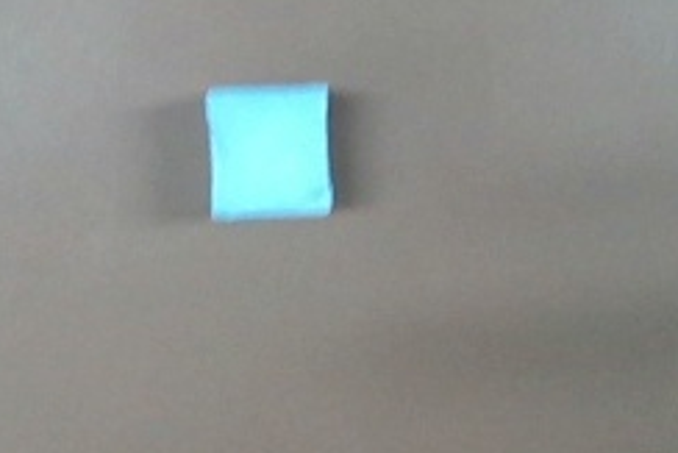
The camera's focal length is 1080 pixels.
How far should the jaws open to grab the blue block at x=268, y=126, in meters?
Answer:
About 0.056 meters.
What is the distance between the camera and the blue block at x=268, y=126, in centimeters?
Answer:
It's 51.9 centimeters away.
